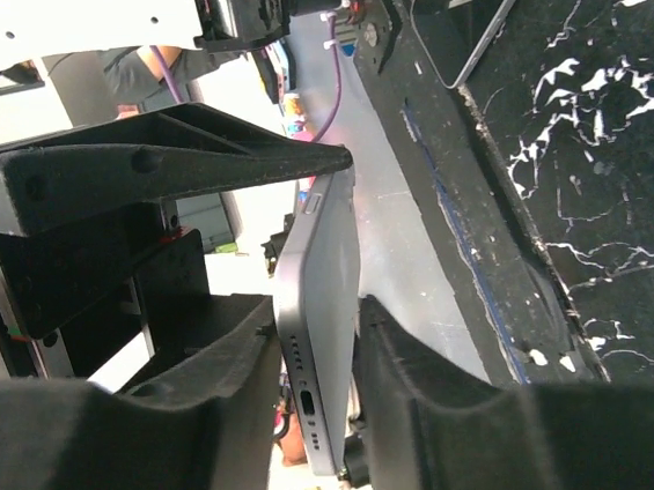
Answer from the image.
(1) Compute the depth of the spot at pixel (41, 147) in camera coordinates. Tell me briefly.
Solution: Looks like 13.5 cm.
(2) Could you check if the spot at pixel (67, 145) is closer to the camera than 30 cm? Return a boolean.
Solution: True
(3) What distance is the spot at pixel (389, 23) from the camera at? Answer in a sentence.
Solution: The spot at pixel (389, 23) sits about 37.6 cm away.
